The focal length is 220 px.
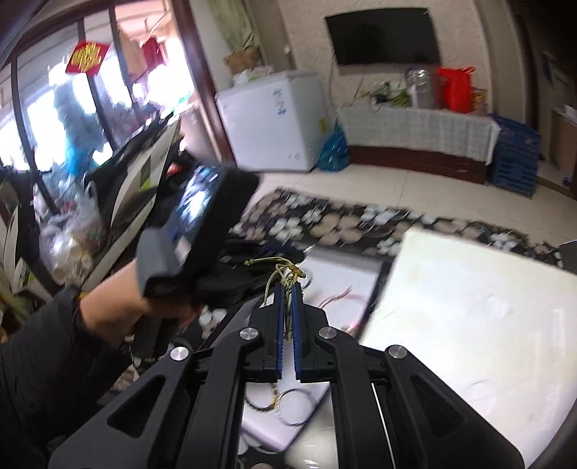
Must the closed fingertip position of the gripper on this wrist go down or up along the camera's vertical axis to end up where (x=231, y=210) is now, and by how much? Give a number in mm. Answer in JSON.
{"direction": "up", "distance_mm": 55}

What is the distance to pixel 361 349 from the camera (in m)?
0.070

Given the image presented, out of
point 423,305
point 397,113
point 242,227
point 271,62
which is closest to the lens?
point 423,305

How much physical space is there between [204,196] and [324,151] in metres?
1.806

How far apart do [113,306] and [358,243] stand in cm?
38.6

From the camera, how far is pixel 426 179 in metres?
1.296

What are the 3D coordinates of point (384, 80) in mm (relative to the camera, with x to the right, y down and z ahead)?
(820, -1293, 1368)

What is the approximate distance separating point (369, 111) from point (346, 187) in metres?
0.593

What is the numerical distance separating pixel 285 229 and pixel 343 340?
16.37 inches

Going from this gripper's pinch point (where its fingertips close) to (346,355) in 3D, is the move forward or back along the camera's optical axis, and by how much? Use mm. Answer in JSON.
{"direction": "back", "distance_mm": 63}

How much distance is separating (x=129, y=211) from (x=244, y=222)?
33.74 inches

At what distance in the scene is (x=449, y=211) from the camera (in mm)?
1007

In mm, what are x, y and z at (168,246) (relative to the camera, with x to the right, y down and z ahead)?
(-96, 7, 165)

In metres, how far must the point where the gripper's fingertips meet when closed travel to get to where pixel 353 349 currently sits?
0.064

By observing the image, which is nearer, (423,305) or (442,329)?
(442,329)

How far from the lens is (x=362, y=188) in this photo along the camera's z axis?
4.528 ft

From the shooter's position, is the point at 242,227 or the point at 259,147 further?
the point at 259,147

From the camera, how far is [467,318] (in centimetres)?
14.4

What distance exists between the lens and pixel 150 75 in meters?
1.833

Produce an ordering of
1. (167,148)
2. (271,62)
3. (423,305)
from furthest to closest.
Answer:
(271,62), (167,148), (423,305)

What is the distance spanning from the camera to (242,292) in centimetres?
16.5

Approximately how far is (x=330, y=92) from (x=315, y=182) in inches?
37.43

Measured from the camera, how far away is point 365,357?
0.065 m

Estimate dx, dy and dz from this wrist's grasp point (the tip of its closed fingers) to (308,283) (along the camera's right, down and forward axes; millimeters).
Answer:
(36, 38, 219)

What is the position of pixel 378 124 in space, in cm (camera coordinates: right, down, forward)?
(65.9, -80.1, 133.3)

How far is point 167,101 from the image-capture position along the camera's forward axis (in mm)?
2274
